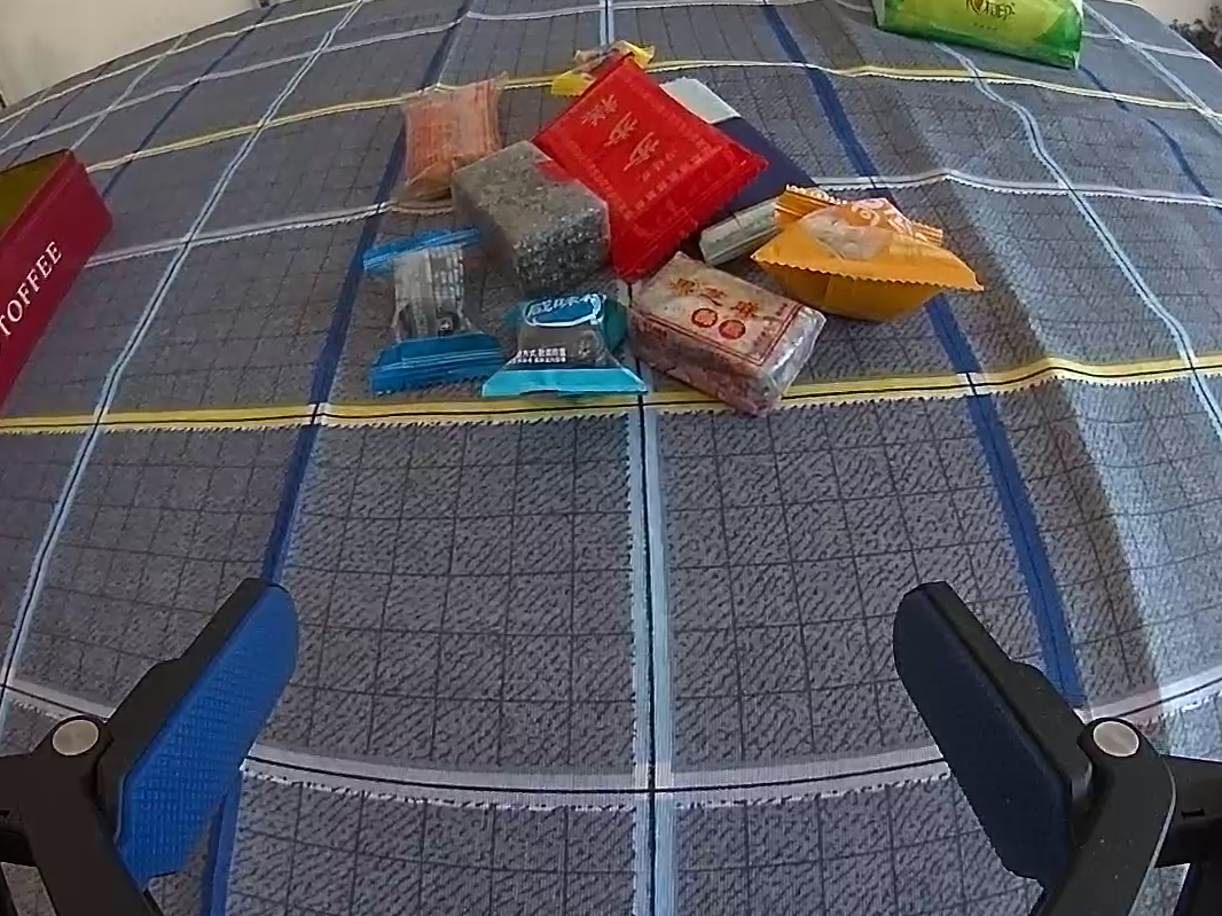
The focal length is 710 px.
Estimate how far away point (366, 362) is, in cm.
23.0
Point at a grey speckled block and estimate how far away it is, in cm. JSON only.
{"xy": [532, 217], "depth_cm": 23.0}
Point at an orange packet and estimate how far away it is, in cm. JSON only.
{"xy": [454, 128], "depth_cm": 29.2}
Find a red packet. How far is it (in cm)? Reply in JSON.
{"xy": [648, 164], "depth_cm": 24.8}
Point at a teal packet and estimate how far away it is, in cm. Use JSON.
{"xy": [561, 336], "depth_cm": 19.4}
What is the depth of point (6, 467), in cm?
21.7
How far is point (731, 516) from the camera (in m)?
0.182
